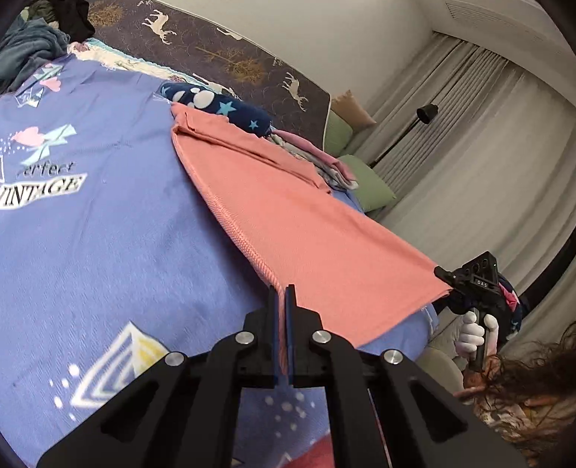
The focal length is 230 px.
Operator: Could you estimate how far the surface at (245, 291) is from the camera? (in metres)
Robot: 0.181 meters
Operator: I need to know: is the deer-patterned headboard at (219, 51) nearer the camera than the purple printed bedspread at (99, 234) is?
Robot: no
Operator: Compute the norm of the vector from the surface at (172, 227) to the purple printed bedspread at (99, 234). (in metres)
Robot: 0.065 meters
Operator: Figure out whether the surface at (457, 120) or the surface at (157, 74) is nearer the camera.
Robot: the surface at (157, 74)
Operator: From where the camera sits, does the surface at (118, 213) lie nearer than the surface at (428, 129)?
Robot: yes
Operator: how far is it the surface at (118, 213) to the deer-patterned headboard at (219, 51)
(in metres)
Robot: 1.278 meters
Operator: i need the depth for the surface at (207, 97)
(in metres)
Robot: 0.535 meters
